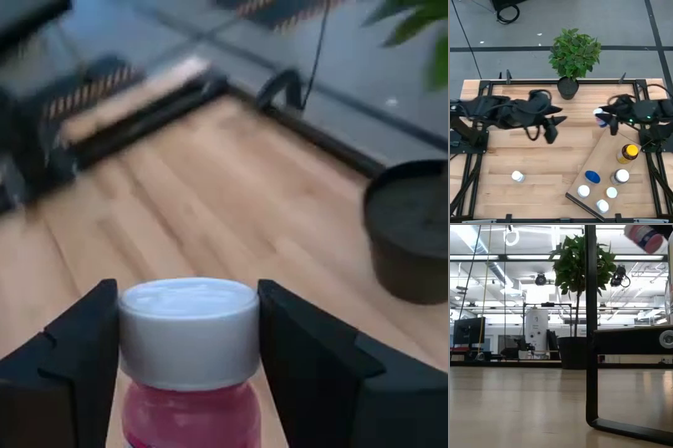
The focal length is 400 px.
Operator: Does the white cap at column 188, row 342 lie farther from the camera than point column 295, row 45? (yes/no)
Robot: no
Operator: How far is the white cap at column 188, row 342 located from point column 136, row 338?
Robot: 0.5 in
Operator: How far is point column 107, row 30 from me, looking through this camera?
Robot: 127.6 in
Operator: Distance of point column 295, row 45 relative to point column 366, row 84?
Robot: 23.6 in
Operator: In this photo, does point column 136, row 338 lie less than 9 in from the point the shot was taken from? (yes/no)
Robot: yes
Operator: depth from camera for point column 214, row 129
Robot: 27.3 in
